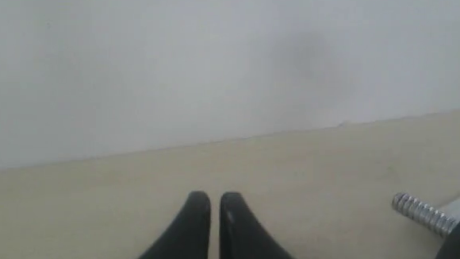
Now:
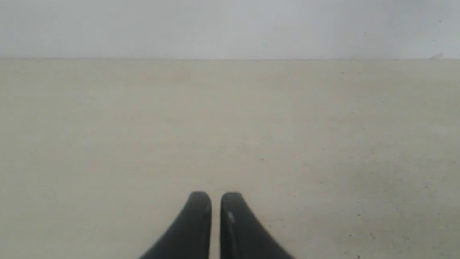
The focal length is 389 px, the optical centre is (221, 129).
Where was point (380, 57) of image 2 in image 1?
[296, 130]
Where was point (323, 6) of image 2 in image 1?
[239, 95]
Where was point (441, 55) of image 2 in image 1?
[346, 122]
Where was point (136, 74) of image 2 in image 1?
[73, 178]
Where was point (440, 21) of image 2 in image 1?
[339, 95]
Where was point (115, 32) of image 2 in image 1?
[48, 140]
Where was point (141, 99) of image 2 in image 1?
[79, 205]
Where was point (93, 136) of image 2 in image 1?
[31, 254]
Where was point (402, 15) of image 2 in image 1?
[307, 94]
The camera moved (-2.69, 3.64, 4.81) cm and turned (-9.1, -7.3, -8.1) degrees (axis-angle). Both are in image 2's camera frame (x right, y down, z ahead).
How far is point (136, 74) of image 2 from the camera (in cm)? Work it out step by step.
Same point in image 1: (73, 178)
Lens distortion: small
Corrected for the turn = (73, 178) rotated by (9.1, 7.3, 8.1) degrees = (127, 98)
Disparity in y = 98 - 74 = 24 px
Pixels from centre = 98 - 129 = -31 px
Depth = (focal length * move down - pixels from centre * move ahead) / disparity = (389 * 3.64 - (-31) * 4.81) / 24 = (1415.96 - (-149.11)) / 24 = 1565.07 / 24 = 65.2 cm
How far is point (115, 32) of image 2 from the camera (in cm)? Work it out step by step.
Same point in image 1: (48, 140)
Lens distortion: small
Corrected for the turn = (48, 140) rotated by (9.1, 7.3, 8.1) degrees = (107, 59)
Disparity in y = 59 - 32 = 27 px
Pixels from centre = 59 - 129 = -70 px
Depth = (focal length * move down - pixels from centre * move ahead) / disparity = (389 * 3.64 - (-70) * 4.81) / 27 = (1415.96 - (-336.7)) / 27 = 1752.66 / 27 = 64.9 cm
